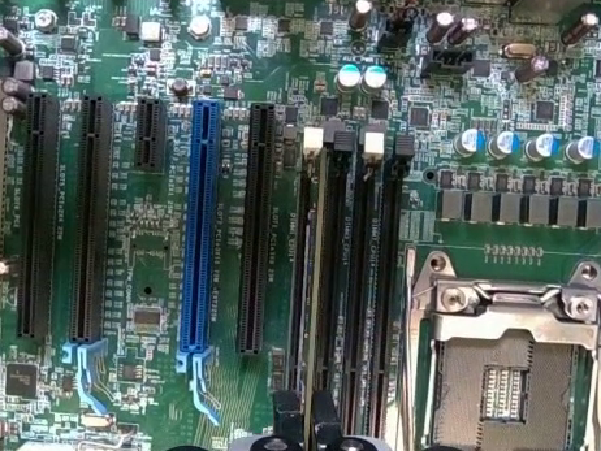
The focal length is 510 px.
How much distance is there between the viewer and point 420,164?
19.5 centimetres

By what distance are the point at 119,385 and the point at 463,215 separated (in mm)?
144

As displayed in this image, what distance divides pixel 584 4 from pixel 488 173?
71mm

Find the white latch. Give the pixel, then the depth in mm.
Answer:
(312, 141), 175 mm

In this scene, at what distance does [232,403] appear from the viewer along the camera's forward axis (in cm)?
18.7

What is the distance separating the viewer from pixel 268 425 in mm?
188

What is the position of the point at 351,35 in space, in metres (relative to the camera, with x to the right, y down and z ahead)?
(0.019, -0.070, 0.196)

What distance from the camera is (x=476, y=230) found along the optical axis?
195 millimetres

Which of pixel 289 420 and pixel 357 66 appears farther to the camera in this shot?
pixel 357 66

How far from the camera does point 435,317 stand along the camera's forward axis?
7.34 inches

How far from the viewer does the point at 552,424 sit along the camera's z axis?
0.626 feet

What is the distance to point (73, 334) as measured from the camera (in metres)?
0.17

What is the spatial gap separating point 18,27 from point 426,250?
0.17m

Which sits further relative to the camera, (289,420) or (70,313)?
(70,313)

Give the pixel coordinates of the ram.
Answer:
(312, 308)

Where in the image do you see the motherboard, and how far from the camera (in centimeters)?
[147, 283], 18.8 centimeters

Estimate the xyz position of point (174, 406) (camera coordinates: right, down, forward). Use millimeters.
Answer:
(-47, 68, 186)

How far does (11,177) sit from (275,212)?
0.10 meters

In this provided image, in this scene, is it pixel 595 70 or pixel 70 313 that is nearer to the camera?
pixel 70 313

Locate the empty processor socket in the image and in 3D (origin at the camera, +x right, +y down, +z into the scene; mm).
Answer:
(504, 387), at (75, 60, 191)

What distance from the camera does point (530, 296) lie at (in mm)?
191
